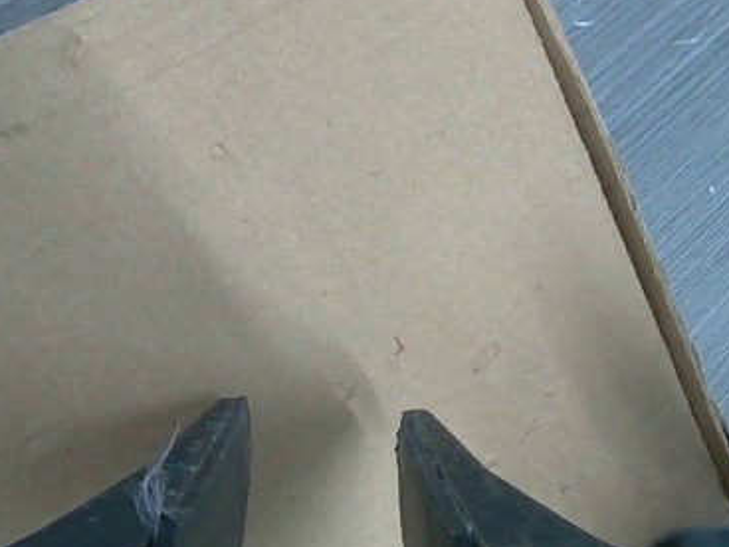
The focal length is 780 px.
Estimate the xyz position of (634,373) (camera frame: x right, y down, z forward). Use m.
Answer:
(0.064, 0.024, 0.186)

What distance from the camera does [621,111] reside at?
26.5 centimetres

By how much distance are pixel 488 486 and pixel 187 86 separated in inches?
3.37

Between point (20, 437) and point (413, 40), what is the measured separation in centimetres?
10.5

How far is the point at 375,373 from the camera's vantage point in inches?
6.07

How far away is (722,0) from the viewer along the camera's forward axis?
0.287 metres

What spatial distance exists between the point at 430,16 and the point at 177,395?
9.1 centimetres

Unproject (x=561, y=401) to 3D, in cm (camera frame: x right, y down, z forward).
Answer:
(4.4, 2.9, 17.5)

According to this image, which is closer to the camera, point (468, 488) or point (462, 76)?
point (468, 488)

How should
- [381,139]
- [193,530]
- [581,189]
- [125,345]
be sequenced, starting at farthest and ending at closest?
[581,189] → [381,139] → [125,345] → [193,530]

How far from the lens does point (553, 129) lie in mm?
177

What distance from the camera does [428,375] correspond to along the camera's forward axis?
16.0cm

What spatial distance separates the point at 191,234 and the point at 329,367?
3.7 centimetres

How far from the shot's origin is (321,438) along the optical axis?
148mm

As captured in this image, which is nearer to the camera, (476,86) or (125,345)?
(125,345)

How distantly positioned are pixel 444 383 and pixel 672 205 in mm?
154

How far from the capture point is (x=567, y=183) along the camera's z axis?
17.8 cm

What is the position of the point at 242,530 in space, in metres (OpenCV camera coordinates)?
(-0.022, 0.046, 0.137)

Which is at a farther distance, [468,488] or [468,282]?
[468,282]

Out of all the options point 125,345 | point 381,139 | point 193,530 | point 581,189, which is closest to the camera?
point 193,530

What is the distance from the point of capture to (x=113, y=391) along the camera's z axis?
13.1cm

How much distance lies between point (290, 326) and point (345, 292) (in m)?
0.013

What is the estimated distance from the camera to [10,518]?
123 millimetres
